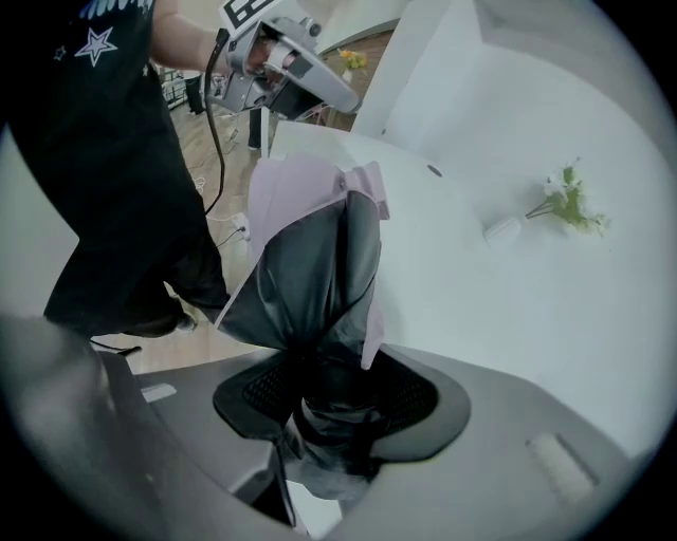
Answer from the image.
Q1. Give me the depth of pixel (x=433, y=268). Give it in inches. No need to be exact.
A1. 9

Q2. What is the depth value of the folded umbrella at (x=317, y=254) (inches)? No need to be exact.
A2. 3

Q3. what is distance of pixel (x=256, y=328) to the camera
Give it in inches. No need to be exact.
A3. 3

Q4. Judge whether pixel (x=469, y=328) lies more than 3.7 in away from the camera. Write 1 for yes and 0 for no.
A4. 1

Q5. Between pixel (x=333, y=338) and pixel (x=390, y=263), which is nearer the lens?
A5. pixel (x=333, y=338)

